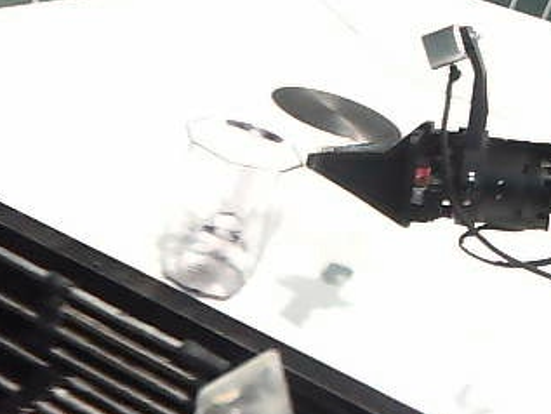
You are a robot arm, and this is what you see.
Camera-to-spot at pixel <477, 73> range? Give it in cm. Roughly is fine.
51
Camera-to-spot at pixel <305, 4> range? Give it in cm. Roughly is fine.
142
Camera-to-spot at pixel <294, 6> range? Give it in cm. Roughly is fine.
139
